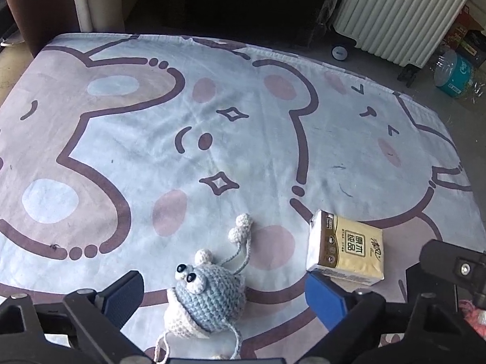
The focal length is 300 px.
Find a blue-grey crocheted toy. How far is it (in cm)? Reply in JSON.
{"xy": [206, 302], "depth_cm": 18.9}
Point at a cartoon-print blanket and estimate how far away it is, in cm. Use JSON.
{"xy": [125, 154], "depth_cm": 29.1}
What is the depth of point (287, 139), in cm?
33.9
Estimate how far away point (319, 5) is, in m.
0.618
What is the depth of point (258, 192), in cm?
29.4
